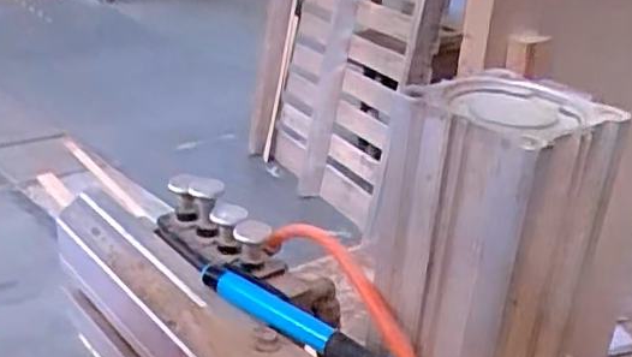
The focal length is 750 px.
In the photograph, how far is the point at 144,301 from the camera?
1.205 ft

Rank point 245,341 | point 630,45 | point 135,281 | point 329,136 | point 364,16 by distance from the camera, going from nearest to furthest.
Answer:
1. point 245,341
2. point 135,281
3. point 630,45
4. point 364,16
5. point 329,136

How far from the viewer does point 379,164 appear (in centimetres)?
237.9

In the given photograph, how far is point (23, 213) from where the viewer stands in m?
2.263

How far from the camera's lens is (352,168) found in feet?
7.980

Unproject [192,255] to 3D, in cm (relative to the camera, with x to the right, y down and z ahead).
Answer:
(-6.2, 3.9, 38.0)

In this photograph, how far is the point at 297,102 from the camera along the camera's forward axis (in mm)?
2364

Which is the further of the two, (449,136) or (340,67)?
(340,67)

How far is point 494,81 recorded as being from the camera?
0.304 metres

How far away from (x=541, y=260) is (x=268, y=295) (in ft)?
0.405

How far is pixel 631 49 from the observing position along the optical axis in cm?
50.0

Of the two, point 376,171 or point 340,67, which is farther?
point 376,171

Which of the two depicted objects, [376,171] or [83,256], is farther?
[376,171]

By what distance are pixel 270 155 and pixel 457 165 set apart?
2.462 meters

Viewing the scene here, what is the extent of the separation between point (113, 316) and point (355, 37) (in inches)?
71.04

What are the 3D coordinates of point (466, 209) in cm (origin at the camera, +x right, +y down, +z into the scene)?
(5.4, 1.1, 26.7)

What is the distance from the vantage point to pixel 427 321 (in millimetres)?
294

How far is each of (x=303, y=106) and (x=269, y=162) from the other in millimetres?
448

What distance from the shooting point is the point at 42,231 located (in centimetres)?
223.8

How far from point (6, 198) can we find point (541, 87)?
7.391 feet

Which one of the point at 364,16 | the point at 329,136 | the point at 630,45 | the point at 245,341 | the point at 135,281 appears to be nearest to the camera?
the point at 245,341

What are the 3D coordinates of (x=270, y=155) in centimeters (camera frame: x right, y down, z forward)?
(-16.3, -8.2, 271.1)
